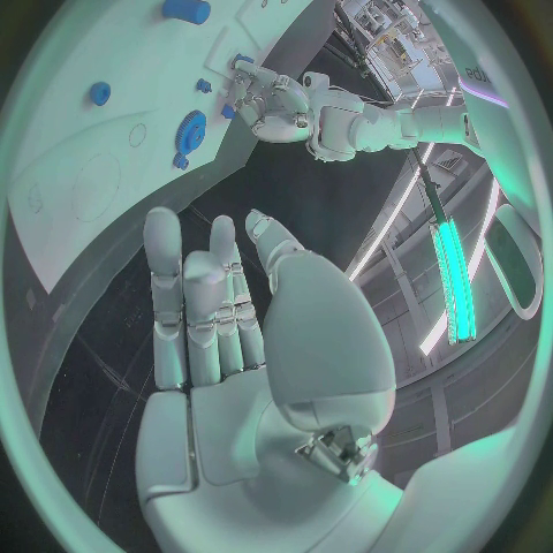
* **farther from viewpoint the surface at (225, 150) vs the surface at (146, 331):** surface at (146, 331)
* **d(the surface at (225, 150), the surface at (330, 201)) (meters):** 0.967
* **range to the surface at (332, 177) (meters):** 1.040
